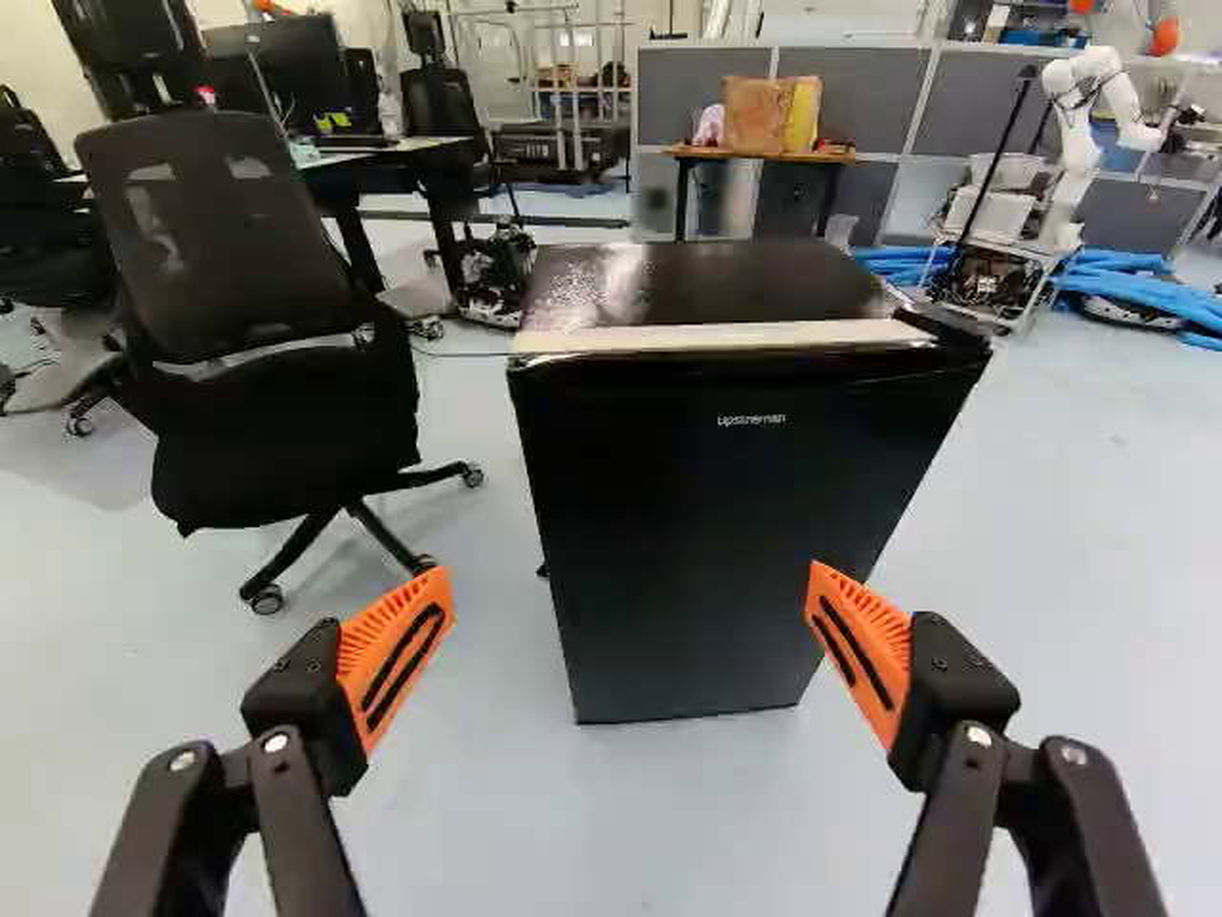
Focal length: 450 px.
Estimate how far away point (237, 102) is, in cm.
149.6
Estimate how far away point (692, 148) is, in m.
2.506
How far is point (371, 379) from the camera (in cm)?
99.1
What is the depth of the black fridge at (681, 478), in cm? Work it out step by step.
Real span ≈ 45.2 cm
Opposite edges: (528, 488), (931, 463)
Span in the image = sqrt((931 - 528)^2 + (488 - 463)^2) = 404 px
Depth = focal length * real span / span in the image = 450 * 45.2 / 404 = 50.3 cm
